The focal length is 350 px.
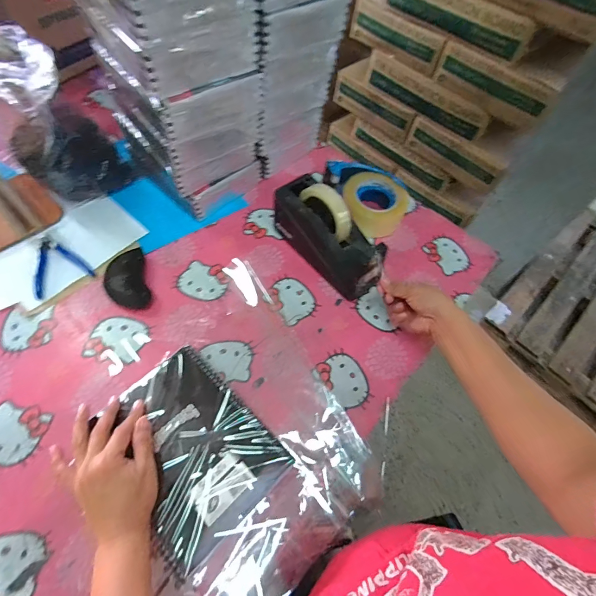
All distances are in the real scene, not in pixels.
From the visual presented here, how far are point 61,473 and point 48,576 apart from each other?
0.388 ft

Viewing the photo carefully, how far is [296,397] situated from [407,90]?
1375mm

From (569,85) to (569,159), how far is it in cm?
19.9

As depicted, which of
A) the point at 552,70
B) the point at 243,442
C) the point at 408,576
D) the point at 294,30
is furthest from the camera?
the point at 552,70

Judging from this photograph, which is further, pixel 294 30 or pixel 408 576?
pixel 294 30

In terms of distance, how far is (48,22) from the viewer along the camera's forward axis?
2.446 feet

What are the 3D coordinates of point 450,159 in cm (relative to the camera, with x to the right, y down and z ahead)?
(62.2, -56.4, 144.6)

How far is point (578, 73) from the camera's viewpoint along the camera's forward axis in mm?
974

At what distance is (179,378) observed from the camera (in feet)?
1.449

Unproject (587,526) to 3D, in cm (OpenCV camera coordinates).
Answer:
(25.8, 20.4, 31.6)

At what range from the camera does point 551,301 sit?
1451mm

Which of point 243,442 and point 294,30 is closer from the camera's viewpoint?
point 243,442

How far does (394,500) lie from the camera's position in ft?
3.845

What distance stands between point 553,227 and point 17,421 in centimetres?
155.8

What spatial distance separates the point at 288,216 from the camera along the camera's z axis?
0.580 m

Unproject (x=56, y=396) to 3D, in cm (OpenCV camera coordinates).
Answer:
(-32.6, 13.2, 47.9)

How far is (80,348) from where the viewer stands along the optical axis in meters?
0.510

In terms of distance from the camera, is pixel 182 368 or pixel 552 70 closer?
pixel 182 368

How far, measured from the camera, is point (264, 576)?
0.407m

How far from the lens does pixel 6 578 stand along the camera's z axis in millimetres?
380

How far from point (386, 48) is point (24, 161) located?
1349 millimetres

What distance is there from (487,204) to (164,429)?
1439 millimetres

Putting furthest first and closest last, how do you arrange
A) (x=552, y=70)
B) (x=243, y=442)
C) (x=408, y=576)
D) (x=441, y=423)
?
1. (x=441, y=423)
2. (x=552, y=70)
3. (x=243, y=442)
4. (x=408, y=576)
